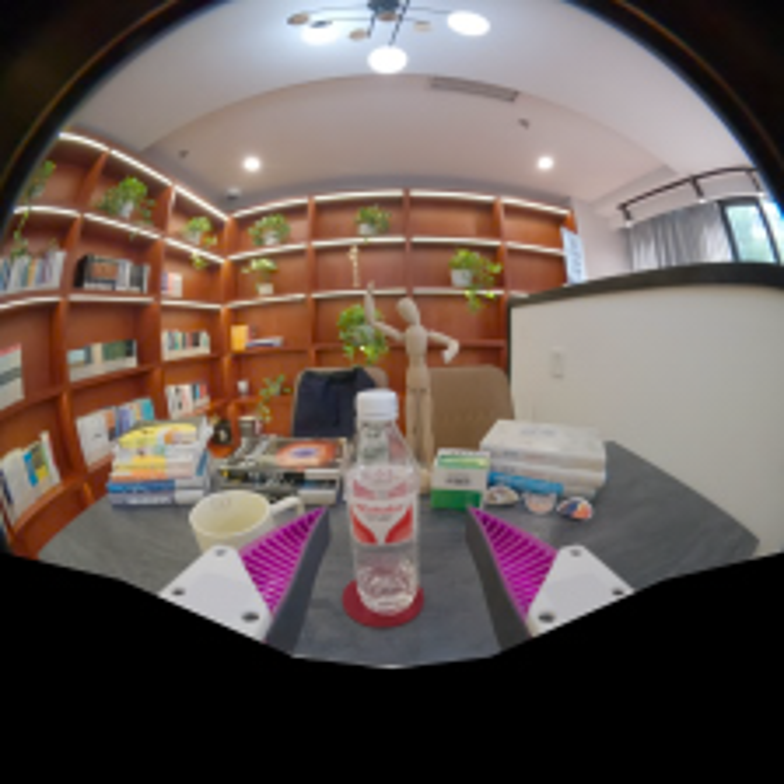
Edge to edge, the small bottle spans six centimetres.
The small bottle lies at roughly twenty-two centimetres from the camera.
